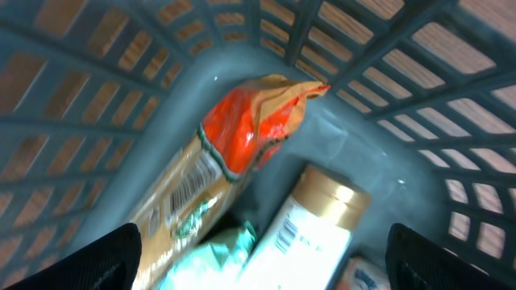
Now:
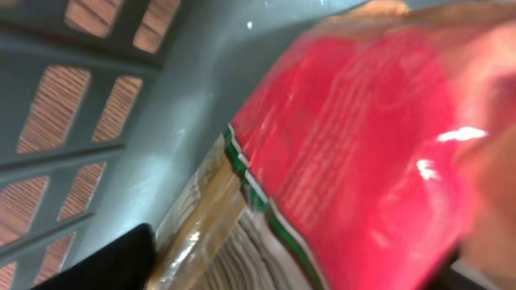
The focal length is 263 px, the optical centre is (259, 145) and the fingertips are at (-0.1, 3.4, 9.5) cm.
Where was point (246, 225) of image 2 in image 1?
[202, 157]
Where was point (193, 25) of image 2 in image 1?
[187, 76]
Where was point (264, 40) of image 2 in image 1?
[223, 86]
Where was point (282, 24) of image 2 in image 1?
[231, 79]
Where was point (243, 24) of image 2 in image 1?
[213, 78]
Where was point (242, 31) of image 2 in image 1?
[212, 81]
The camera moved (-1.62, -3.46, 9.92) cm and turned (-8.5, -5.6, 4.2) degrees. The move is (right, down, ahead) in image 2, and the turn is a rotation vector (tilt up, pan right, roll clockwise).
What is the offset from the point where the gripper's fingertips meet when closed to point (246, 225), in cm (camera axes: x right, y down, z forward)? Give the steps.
In image 1: (202, 157)
Lens distortion: small
With the camera's turn undone = (202, 157) rotated by (8.5, 5.6, -4.2) degrees = (228, 121)
Disparity in y = 121 − 225 = -104 px
Pixels from centre = 121 − 145 = -24 px
Depth = (focal length × move down − pixels from centre × move ahead) / disparity = (263 × (-3.46) − (-24) × 9.92) / (-104) = (-909.98 − (-238.08)) / (-104) = -671.9 / (-104) = 6.5 cm
Right of the camera = (x − centre x) × depth / focal length = (246 − 259) × 6.5 / 263 = -0.3 cm
Down from the camera = (y − centre y) × depth / focal length = (225 − 145) × 6.5 / 263 = 2.0 cm
Offset = (right, down, depth) − fingertips = (-0.3, 2.0, 6.5) − (-0.1, 3.4, 9.5) = (-0.2, -1.4, -3.0) cm
Between the fingers? no
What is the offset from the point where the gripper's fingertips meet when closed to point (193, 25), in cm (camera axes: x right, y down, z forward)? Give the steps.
In image 1: (187, 76)
Lens distortion: small
With the camera's turn undone = (187, 76) rotated by (8.5, 5.6, -4.2) degrees = (205, 39)
Disparity in y = 39 − 25 = 14 px
Pixels from centre = 39 − 145 = -106 px
Depth = (focal length × move down − pixels from centre × move ahead) / disparity = (263 × (-3.46) − (-106) × 9.92) / 14 = (-909.98 − (-1051.52)) / 14 = 141.54 / 14 = 10.1 cm
Right of the camera = (x − centre x) × depth / focal length = (193 − 259) × 10.1 / 263 = -2.5 cm
Down from the camera = (y − centre y) × depth / focal length = (25 − 145) × 10.1 / 263 = -4.6 cm
Offset = (right, down, depth) − fingertips = (-2.5, -4.6, 10.1) − (-0.1, 3.4, 9.5) = (-2.4, -8.0, 0.6) cm
Between the fingers? no
